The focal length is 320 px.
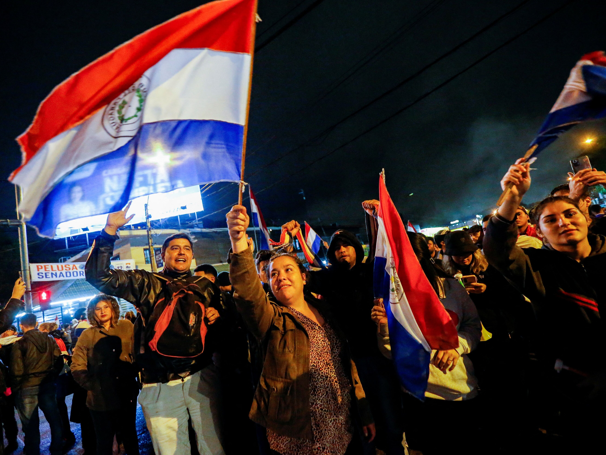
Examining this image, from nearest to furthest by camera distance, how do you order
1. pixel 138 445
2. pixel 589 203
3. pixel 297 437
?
pixel 297 437 → pixel 589 203 → pixel 138 445

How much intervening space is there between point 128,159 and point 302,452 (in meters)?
2.55

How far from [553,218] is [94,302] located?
16.4ft

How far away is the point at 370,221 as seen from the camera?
3.92 metres

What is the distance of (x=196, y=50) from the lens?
2.56 meters

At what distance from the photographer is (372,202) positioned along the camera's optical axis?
362 centimetres

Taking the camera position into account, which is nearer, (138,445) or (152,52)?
(152,52)

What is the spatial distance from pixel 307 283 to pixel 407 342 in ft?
4.82

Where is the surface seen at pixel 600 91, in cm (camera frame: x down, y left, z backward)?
(-97, -212, -232)

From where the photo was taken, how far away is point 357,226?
4522 cm

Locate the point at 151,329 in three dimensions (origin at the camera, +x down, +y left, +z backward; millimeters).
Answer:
(903, 1339, -2823)

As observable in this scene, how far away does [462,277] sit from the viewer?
351 centimetres

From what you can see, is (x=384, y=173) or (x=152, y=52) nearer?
(x=152, y=52)

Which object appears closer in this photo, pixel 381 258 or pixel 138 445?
pixel 381 258

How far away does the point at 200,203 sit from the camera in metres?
17.9

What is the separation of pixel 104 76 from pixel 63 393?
595 centimetres

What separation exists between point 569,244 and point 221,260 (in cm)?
2888

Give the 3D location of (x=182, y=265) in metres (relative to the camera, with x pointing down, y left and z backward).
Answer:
(0.38, 1.20, -3.19)

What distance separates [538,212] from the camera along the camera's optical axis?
256 cm

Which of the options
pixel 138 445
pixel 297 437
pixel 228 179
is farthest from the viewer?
pixel 138 445

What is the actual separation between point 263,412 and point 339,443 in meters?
0.63

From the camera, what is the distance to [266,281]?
142 inches

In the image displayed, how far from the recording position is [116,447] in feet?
15.7
